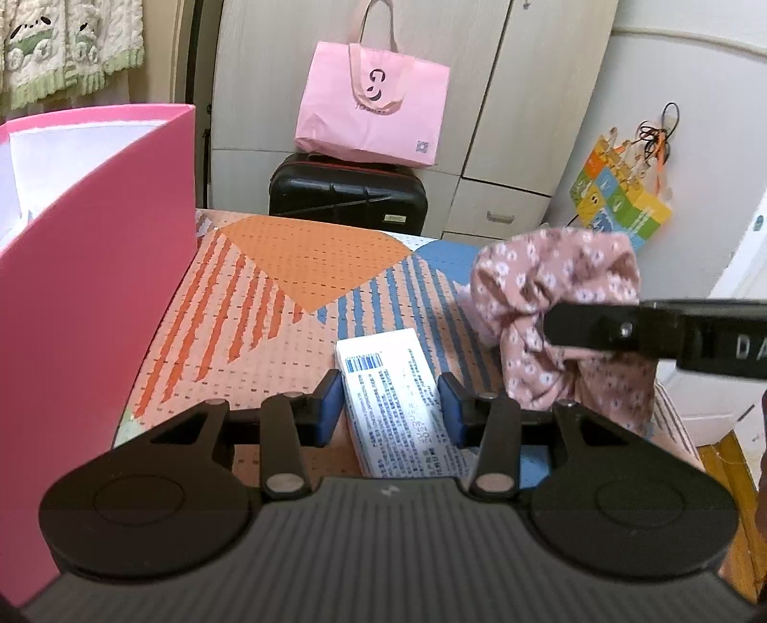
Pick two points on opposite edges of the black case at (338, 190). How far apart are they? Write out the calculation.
Actual span ≈ 34.7 cm
Opposite edges: (270, 181), (427, 203)
Span in the image = √((427 − 270)² + (203 − 181)²) = 159 px
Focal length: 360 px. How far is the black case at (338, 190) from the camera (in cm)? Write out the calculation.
Distance = focal length × actual span ÷ span in the image = 360 × 34.7 ÷ 159 = 78.6 cm
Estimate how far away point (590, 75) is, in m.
0.782
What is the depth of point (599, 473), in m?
0.056
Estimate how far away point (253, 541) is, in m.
0.043
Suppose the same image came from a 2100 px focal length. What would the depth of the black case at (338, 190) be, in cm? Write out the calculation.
Distance = focal length × actual span ÷ span in the image = 2100 × 34.7 ÷ 159 = 458.3 cm
